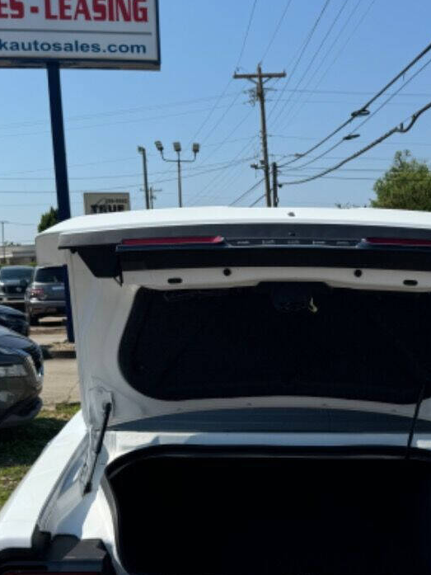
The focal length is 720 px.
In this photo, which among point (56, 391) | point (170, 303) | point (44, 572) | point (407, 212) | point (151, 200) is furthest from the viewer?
point (151, 200)

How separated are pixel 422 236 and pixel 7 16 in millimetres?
13937

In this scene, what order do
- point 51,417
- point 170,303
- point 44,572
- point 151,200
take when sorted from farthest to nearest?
1. point 151,200
2. point 51,417
3. point 170,303
4. point 44,572

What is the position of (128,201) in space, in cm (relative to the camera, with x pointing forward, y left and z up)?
(1524, 174, 172)

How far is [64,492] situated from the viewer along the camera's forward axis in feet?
7.74

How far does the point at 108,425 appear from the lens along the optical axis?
279 centimetres

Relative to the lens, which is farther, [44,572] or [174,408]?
[174,408]

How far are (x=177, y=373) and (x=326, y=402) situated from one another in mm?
593

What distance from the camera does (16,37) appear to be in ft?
47.0

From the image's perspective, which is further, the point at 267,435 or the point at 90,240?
the point at 267,435

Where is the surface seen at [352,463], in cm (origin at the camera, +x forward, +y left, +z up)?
(270, -52, -67)

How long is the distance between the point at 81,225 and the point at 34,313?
1877 centimetres

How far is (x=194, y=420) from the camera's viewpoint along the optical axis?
2782 mm

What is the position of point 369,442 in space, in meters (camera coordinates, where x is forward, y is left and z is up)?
(2.61, -0.57, -0.57)

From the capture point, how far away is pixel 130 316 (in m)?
2.63

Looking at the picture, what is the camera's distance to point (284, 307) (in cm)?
245

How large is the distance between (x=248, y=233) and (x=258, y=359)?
85 centimetres

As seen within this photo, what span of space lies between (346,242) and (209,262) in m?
0.41

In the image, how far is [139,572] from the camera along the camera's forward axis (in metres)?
2.46

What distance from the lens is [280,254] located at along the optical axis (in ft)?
6.87

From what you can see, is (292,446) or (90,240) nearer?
(90,240)

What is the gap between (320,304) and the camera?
2667 mm

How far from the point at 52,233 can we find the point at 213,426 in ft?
3.13
